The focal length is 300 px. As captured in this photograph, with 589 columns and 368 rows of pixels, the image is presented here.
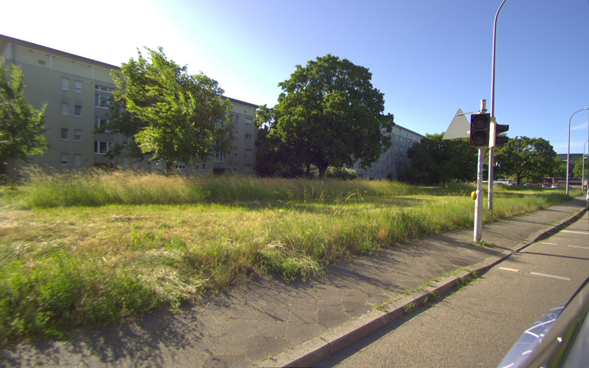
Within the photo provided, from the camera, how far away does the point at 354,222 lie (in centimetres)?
691

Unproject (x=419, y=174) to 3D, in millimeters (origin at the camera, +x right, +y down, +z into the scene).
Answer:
(27533, -1188, 64855)

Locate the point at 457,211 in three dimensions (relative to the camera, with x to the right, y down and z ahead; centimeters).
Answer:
(486, 87, 886)

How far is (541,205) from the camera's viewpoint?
55.2 feet

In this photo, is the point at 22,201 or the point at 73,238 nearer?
the point at 73,238

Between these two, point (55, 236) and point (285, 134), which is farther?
point (285, 134)

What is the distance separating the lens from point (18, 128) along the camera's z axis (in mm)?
17070

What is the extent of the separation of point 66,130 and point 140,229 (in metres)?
35.8

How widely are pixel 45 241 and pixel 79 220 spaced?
1.94 m

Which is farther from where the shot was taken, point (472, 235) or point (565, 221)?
point (565, 221)

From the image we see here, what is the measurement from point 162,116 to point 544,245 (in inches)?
614

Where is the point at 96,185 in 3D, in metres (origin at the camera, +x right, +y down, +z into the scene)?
(-6.80, 0.18, 10.65)

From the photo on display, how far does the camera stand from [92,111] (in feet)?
116

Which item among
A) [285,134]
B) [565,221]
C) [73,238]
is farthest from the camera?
[285,134]

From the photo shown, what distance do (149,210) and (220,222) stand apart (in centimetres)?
286

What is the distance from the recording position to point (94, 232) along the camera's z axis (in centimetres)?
546

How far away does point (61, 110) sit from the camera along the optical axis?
1306 inches

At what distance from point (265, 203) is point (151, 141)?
23.3 ft

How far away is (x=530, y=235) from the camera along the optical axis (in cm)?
853

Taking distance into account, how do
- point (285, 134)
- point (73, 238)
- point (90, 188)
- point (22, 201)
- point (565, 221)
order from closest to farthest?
point (73, 238) → point (22, 201) → point (90, 188) → point (565, 221) → point (285, 134)

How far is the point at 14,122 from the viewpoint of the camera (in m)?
17.5

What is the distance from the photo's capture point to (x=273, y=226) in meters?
6.78

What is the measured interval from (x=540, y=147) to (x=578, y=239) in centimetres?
9261
